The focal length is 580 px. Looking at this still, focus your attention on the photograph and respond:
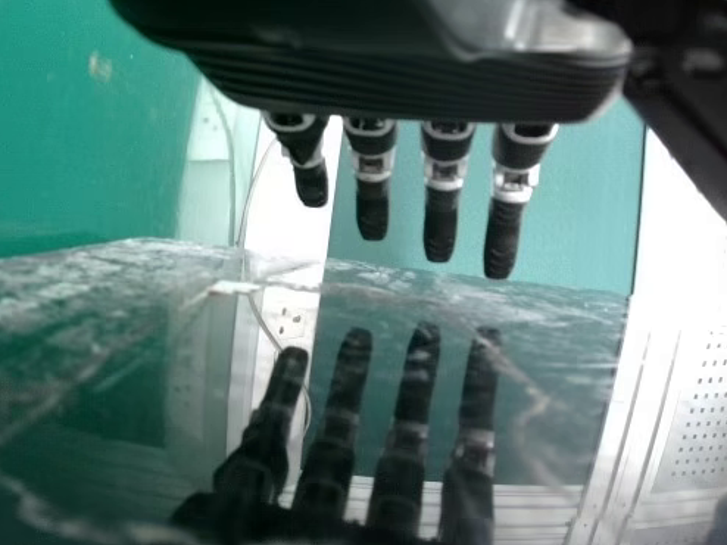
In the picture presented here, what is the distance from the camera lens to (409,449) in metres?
0.081

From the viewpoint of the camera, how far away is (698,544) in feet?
0.181

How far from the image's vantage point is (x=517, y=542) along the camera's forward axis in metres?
0.056

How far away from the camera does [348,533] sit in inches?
2.18

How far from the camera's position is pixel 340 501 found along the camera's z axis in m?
0.062

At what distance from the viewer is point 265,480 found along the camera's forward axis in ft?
0.213

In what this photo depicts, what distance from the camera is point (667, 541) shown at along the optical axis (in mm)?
56
